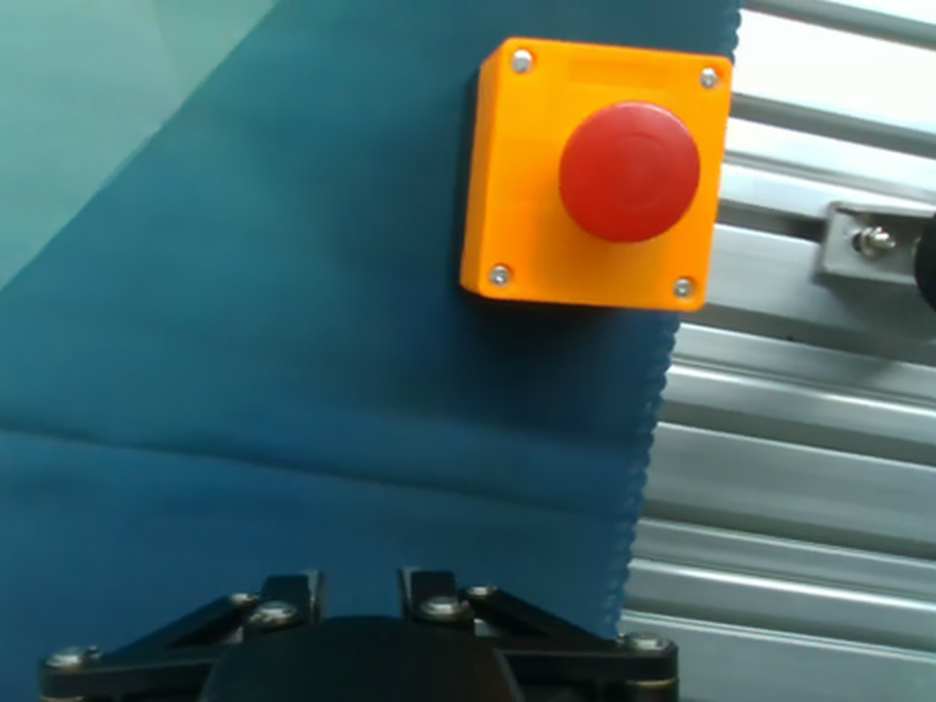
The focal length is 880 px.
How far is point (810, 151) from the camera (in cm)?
34.1
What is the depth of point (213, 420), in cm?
33.3
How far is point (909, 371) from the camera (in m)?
0.355
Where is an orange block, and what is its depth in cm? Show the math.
Pixel: (599, 116)
Endpoints: (584, 302), (609, 48)
Span in the image = sqrt((609 - 584)^2 + (302 - 48)^2) = 255 px
Real span ≈ 7.7 cm
Depth = focal length * real span / span in the image = 880 * 7.7 / 255 = 26.6 cm
